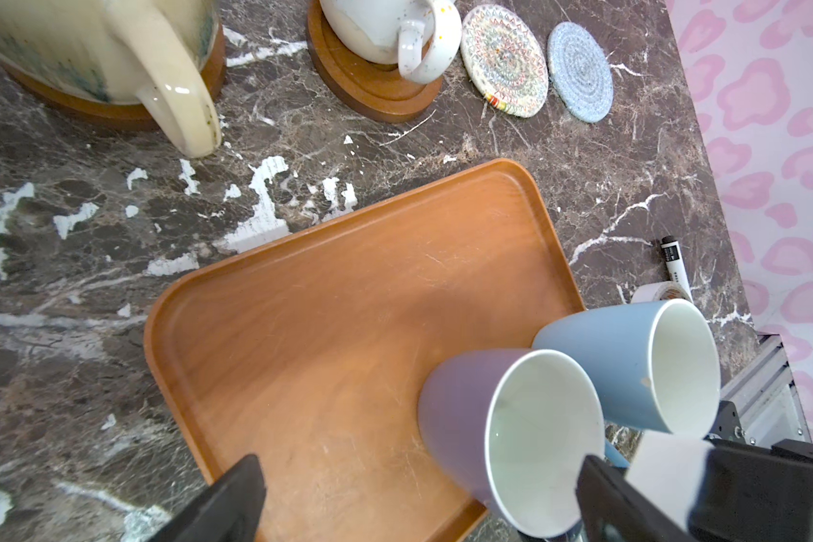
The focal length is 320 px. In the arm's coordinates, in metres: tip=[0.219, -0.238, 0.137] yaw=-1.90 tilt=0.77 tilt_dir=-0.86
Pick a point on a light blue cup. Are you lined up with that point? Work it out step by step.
Light blue cup: pixel (607, 361)
Where the gripper would land, going straight down: (326, 409)
Gap right in the picture ~ 0.162 m
Gap up in the picture ~ 0.027 m
Picture right, in the arm's axes = (cos(yaw), sin(yaw)) = (cos(-1.90), sin(-1.90)) = (-0.323, -0.946)
Picture up, in the arm's axes = (-sin(yaw), cos(yaw)) = (0.946, -0.323)
Move = gap right * picture right + gap up * picture up = 0.162 * (-0.323, -0.946) + 0.027 * (0.946, -0.323) = (-0.027, -0.162) m
New position = tip + move = (0.219, -0.238) + (-0.027, -0.162) = (0.192, -0.400) m
Distance to move = sqrt((-0.027)**2 + (-0.162)**2) = 0.164 m
Lined up (within 0.02 m)? 0.164 >= 0.02, so no
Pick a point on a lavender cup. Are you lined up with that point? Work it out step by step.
Lavender cup: pixel (457, 400)
Where the gripper would land, going straight down: (326, 409)
Gap right in the picture ~ 0.062 m
Gap up in the picture ~ 0.007 m
Picture right, in the arm's axes = (cos(yaw), sin(yaw)) = (cos(-1.90), sin(-1.90)) = (-0.323, -0.946)
Picture up, in the arm's axes = (-sin(yaw), cos(yaw)) = (0.946, -0.323)
Move = gap right * picture right + gap up * picture up = 0.062 * (-0.323, -0.946) + 0.007 * (0.946, -0.323) = (-0.013, -0.061) m
New position = tip + move = (0.219, -0.238) + (-0.013, -0.061) = (0.206, -0.299) m
Distance to move = sqrt((-0.013)**2 + (-0.061)**2) = 0.062 m
Lined up (within 0.02 m)? 0.062 >= 0.02, so no
